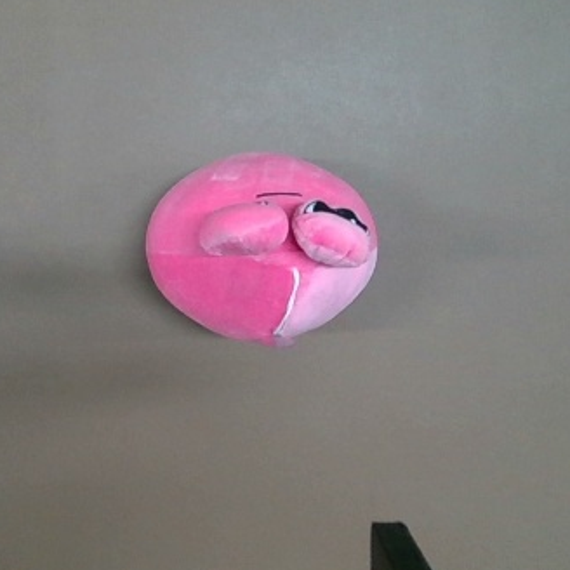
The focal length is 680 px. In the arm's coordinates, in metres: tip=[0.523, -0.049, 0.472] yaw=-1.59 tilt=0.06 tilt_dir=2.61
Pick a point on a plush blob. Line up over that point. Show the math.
Plush blob: at (261, 238)
Where the gripper would land: (213, 292)
Offset right in the picture ≈ 0.033 m
Offset up in the picture ≈ 0.047 m
Picture right, in the arm's axes = (cos(yaw), sin(yaw)) = (cos(-1.59), sin(-1.59)) = (-0.019, -1.000)
Picture up, in the arm's axes = (-sin(yaw), cos(yaw)) = (1.000, -0.019)
Move = offset right × picture right + offset up × picture up = 0.033 × (-0.019, -1.000) + 0.047 × (1.000, -0.019) = (0.046, -0.034) m
Goal = tip + move = (0.523, -0.049) + (0.046, -0.034) = (0.569, -0.083) m
Length of the move = √(0.046² + (-0.034)²) = 0.057 m
Lined up to begin with (within 0.02 m)? 0.057 ≥ 0.02, so no
